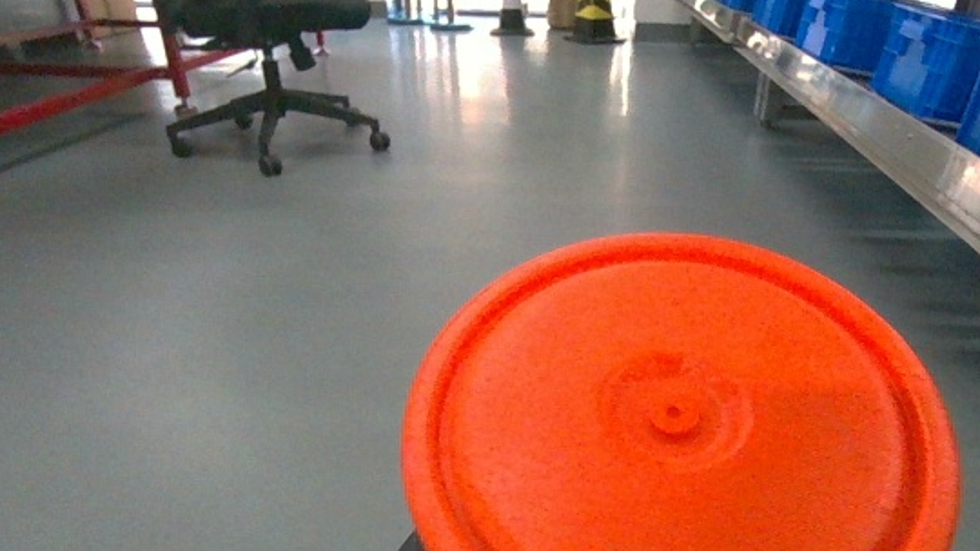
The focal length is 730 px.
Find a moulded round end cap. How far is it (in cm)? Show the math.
Location: (677, 484)
Edges: (409, 503), (959, 503)
Size in the image = 959 - 409 = 550 px
True size ≈ 4.7 cm
Depth = focal length * true size / size in the image = 730 * 4.7 / 550 = 6.2 cm
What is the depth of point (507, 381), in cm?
6.6
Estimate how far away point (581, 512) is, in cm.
6.1
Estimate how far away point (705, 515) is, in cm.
6.2
